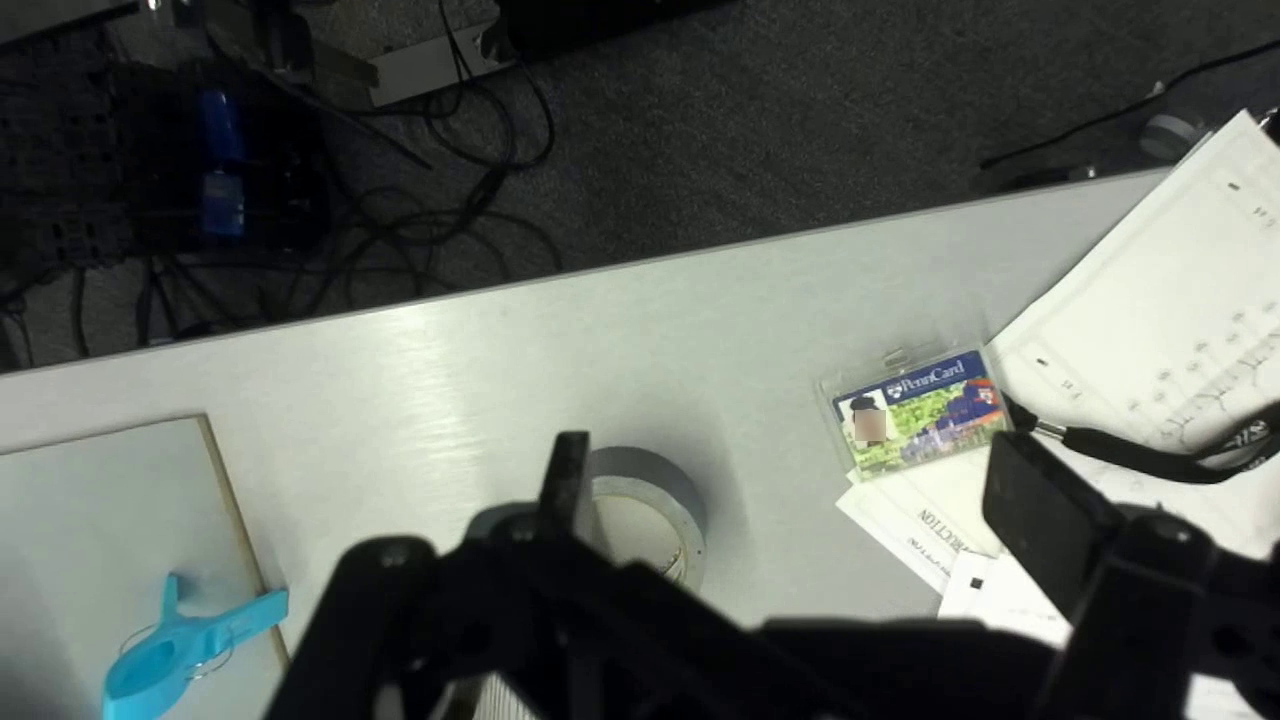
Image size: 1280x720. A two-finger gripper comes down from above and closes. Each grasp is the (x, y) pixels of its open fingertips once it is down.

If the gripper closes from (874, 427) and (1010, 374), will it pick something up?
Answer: No

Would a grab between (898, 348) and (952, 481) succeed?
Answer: Yes

